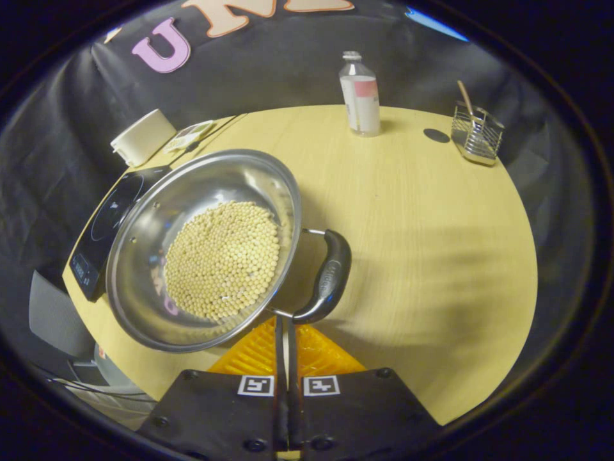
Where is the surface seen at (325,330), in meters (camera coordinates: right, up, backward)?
(0.021, -0.113, -0.182)

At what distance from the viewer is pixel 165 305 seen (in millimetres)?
199

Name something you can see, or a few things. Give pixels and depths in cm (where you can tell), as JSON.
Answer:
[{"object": "wire holder", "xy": [475, 130]}, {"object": "bottle", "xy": [359, 96], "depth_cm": 26.9}, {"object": "pot", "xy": [203, 250], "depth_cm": 24.4}]

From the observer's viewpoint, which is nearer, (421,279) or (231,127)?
(421,279)

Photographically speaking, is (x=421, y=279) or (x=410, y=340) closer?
(x=410, y=340)

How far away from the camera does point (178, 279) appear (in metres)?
0.23

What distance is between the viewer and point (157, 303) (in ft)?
0.65

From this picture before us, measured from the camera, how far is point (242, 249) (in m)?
0.24

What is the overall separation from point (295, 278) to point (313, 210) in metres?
0.11

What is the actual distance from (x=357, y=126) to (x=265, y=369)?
1.342ft

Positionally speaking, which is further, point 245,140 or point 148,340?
point 245,140

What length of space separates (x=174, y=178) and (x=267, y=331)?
27.2cm

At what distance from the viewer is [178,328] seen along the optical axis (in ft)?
0.55

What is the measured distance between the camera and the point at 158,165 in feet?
1.56

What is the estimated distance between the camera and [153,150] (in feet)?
1.73

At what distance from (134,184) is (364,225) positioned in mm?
475

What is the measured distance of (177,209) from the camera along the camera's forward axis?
0.27m

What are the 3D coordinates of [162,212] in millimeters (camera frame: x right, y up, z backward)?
(-220, 33, -258)
